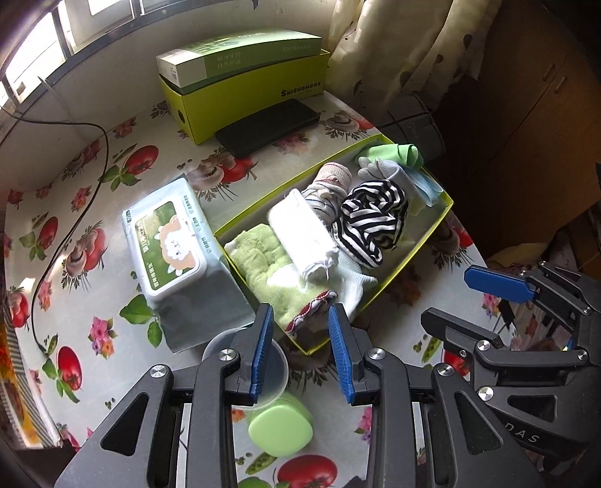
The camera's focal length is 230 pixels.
(1) Tell me how wide the white cloth seen at (301, 232) is.
Solution: about 4.2 cm
(2) Give an estimate of the distance between the green towel seen at (268, 270) and the white cloth seen at (301, 232).
Solution: about 4.6 cm
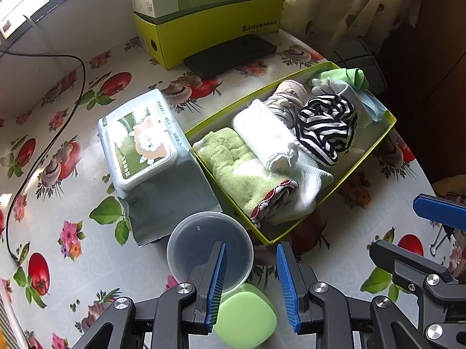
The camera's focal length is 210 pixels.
(3) Give an estimate of the distance between the white cloth seen at (259, 128) and the shallow yellow-green box seen at (174, 40).
Solution: about 23.0 cm
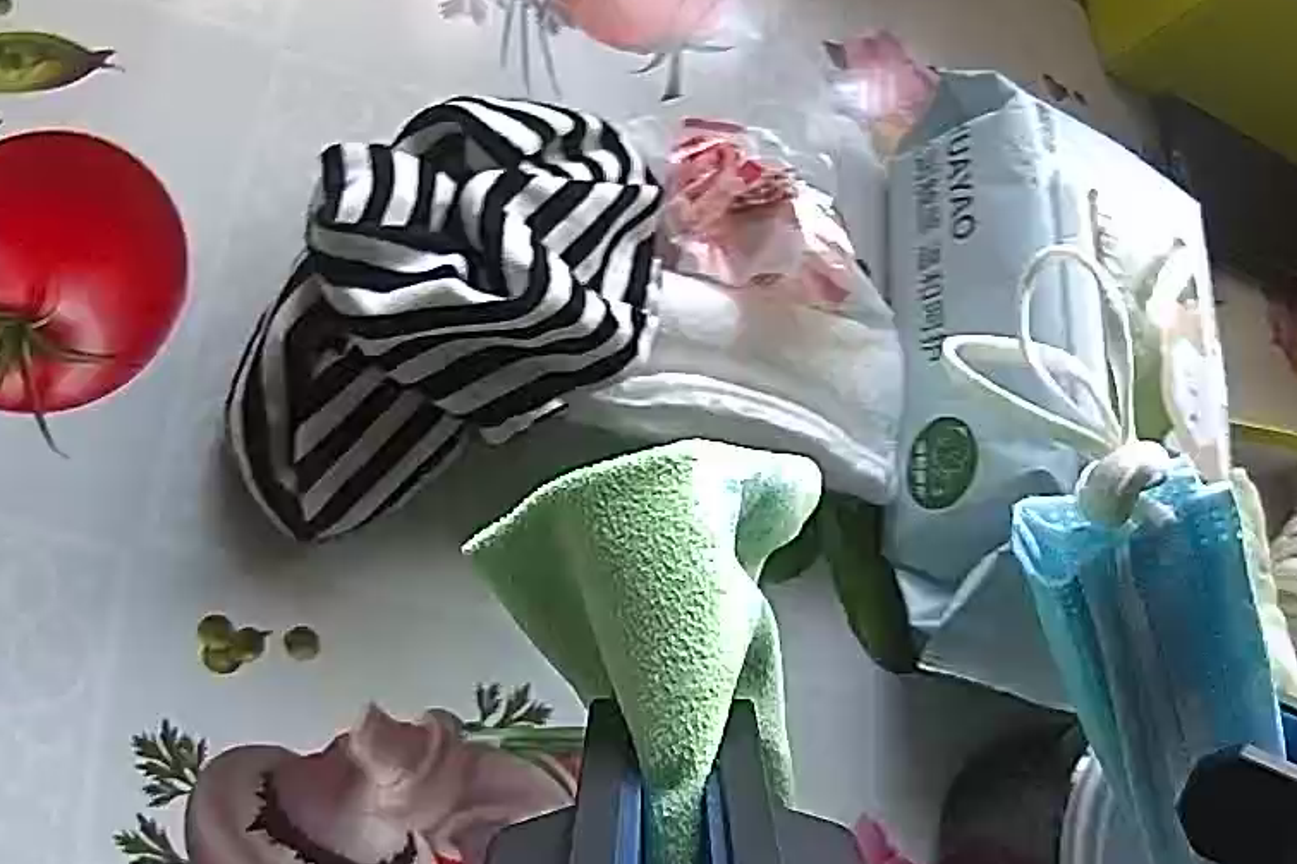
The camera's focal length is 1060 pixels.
(4) Give an estimate of the distance between the green cloth seen at (631, 562) and the striped fabric seen at (469, 284).
Solution: about 10.1 cm
